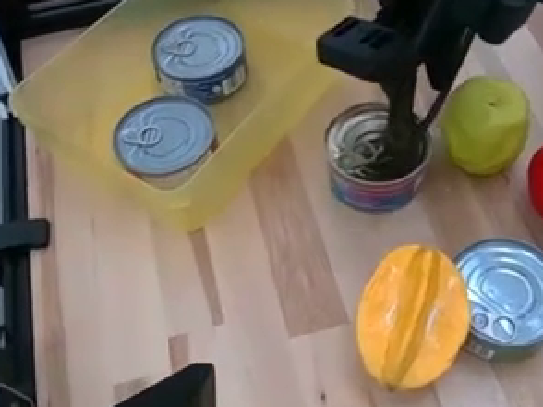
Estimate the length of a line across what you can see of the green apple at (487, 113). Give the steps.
Actual size ≈ 7.5 cm
Opposite edges: (474, 172), (495, 78)
Apparent size = √((495 − 474)² + (172 − 78)²) = 96 px
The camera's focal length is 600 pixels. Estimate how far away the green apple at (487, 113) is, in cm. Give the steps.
Depth = focal length × actual size / apparent size = 600 × 7.5 / 96 = 46.9 cm
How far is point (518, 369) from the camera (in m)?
0.428
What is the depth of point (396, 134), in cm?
44.9
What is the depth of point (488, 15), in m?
0.391
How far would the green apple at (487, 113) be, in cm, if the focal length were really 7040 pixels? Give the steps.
Depth = focal length × actual size / apparent size = 7040 × 7.5 / 96 = 550.0 cm
